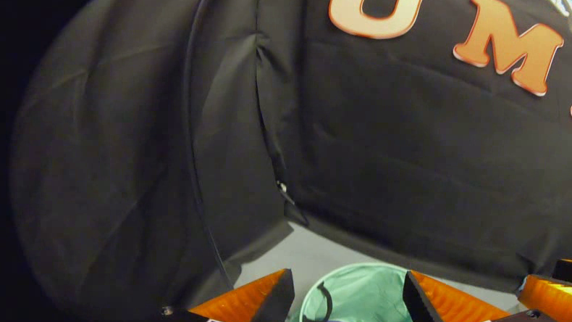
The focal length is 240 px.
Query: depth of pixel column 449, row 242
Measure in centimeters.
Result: 64.4
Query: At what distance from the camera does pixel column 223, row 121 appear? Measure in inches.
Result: 28.1
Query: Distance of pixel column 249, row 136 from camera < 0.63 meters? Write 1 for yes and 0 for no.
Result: 0
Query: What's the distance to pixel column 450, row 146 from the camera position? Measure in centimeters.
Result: 51.7
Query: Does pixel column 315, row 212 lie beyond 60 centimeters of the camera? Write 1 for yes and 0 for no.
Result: 1
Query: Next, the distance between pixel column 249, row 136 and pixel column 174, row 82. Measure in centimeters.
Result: 35.4
